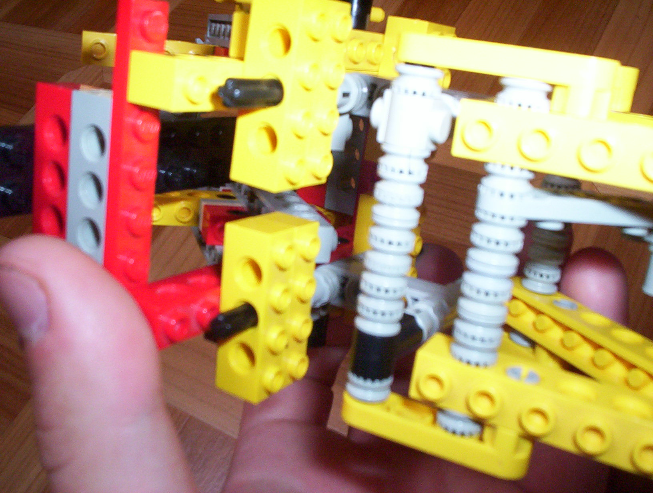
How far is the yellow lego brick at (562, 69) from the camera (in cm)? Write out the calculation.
Edges: (397, 57), (633, 92)
Actual size ~ 3.4 cm
Size in the image = sqrt((633 - 397)**2 + (92 - 57)**2) = 239 px
Focal length ~ 720 px
Depth = focal length * actual size / size in the image = 720 * 3.4 / 239 = 10.2 cm
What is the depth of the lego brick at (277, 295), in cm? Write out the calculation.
Edges: (275, 211), (259, 402)
Actual size ~ 3.6 cm
Size in the image = sqrt((275 - 259)**2 + (402 - 211)**2) = 192 px
Depth = focal length * actual size / size in the image = 720 * 3.6 / 192 = 13.5 cm
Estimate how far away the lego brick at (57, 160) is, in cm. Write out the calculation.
Edges: (57, 83), (44, 233)
Actual size ~ 2.7 cm
Size in the image = sqrt((57 - 44)**2 + (233 - 83)**2) = 151 px
Depth = focal length * actual size / size in the image = 720 * 2.7 / 151 = 12.9 cm
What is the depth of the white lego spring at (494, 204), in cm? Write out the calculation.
Edges: (526, 80), (472, 364)
Actual size ~ 4.3 cm
Size in the image = sqrt((526 - 472)**2 + (364 - 80)**2) = 289 px
Depth = focal length * actual size / size in the image = 720 * 4.3 / 289 = 10.7 cm
